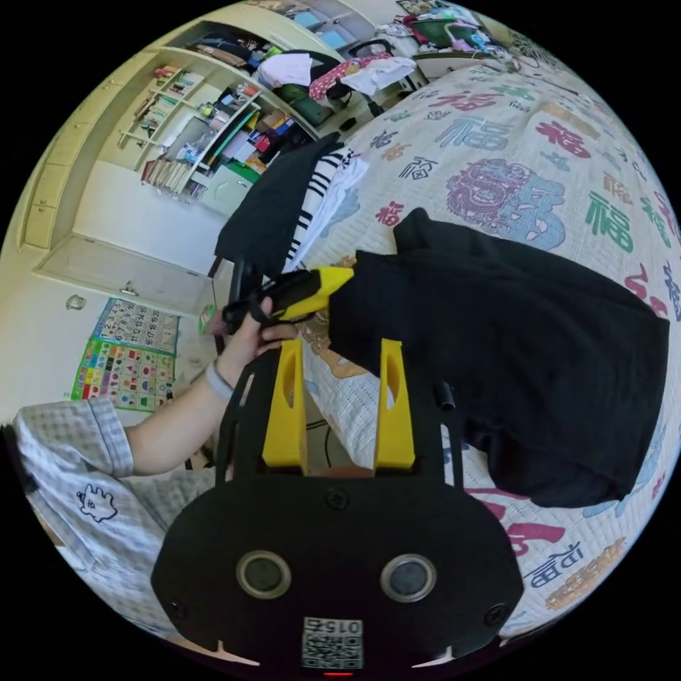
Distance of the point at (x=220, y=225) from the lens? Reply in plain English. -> The point at (x=220, y=225) appears at a camera distance of 187.9 cm.
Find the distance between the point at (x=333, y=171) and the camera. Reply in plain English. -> From the viewpoint of this photo, the point at (x=333, y=171) is 32.6 cm away.
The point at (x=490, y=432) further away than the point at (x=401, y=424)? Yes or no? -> Yes.
